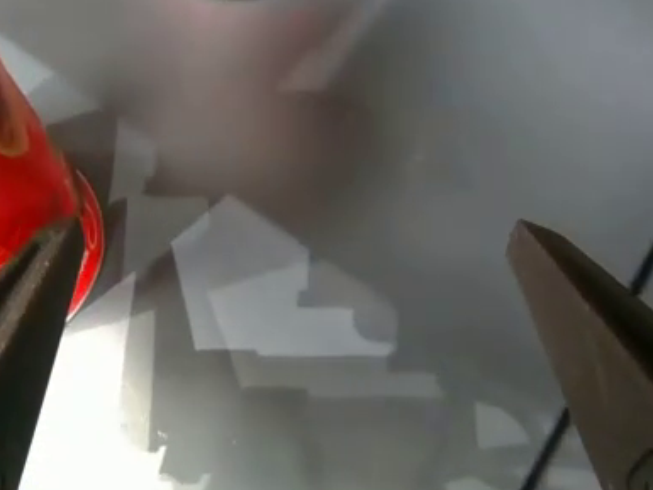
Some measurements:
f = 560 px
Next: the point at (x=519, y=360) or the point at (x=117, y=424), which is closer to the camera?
the point at (x=117, y=424)

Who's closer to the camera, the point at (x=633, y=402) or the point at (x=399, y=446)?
That would be the point at (x=633, y=402).

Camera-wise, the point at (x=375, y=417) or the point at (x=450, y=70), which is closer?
That would be the point at (x=375, y=417).

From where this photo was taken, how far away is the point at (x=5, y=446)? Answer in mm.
78 mm from the camera.

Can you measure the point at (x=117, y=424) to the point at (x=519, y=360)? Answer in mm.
That's roughly 128 mm.

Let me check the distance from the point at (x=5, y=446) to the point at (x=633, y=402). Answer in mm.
About 94 mm.

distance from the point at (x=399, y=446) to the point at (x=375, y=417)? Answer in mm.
The distance is about 11 mm.

